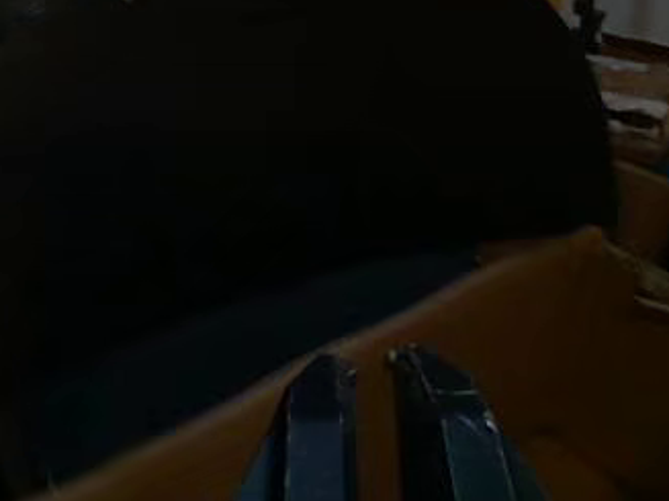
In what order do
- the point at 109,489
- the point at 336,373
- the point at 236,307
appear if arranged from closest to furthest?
the point at 336,373 < the point at 109,489 < the point at 236,307

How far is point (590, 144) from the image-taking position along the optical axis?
496 mm

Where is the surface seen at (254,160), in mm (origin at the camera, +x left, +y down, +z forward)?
(41, -45, 424)

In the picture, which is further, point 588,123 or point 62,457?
point 588,123

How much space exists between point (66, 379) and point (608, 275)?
305mm

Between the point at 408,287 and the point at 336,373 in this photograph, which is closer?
the point at 336,373

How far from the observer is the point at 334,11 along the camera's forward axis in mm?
427

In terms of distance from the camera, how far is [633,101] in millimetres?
1084

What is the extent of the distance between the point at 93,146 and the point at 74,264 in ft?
0.189

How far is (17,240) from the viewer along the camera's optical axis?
1.255 feet

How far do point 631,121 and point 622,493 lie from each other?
26.11 inches

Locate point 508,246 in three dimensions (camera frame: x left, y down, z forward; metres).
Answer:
(-0.100, -0.002, 0.484)

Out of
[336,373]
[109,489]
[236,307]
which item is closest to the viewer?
[336,373]

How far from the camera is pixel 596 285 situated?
0.493 m

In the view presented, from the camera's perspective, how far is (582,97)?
0.491 meters

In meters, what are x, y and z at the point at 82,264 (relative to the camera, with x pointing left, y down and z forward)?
(0.121, 0.007, 0.398)

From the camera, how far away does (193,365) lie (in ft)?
1.374

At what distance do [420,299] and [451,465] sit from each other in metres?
0.380

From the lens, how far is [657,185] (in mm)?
1053

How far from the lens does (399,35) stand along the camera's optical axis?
1.457 feet

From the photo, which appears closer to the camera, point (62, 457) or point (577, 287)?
point (62, 457)

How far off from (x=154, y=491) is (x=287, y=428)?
11.09 inches

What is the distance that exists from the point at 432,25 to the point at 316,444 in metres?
0.397
